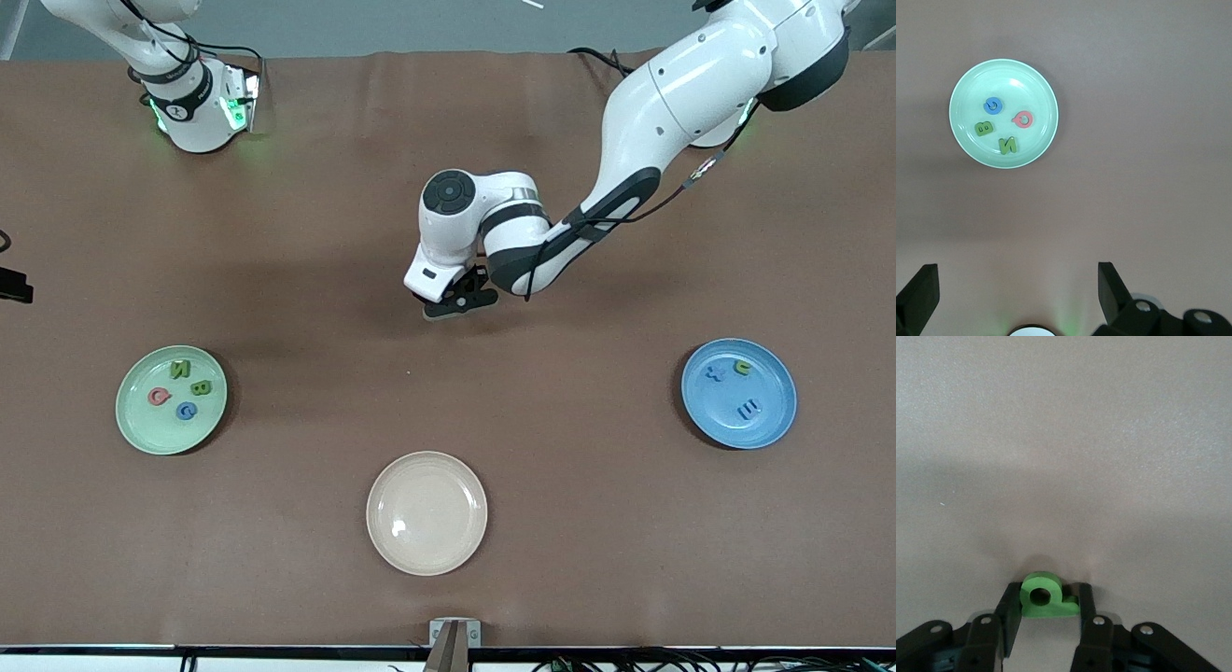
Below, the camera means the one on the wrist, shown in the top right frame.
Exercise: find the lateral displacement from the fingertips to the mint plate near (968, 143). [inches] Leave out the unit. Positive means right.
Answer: -4.5
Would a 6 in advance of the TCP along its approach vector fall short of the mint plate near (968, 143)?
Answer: yes
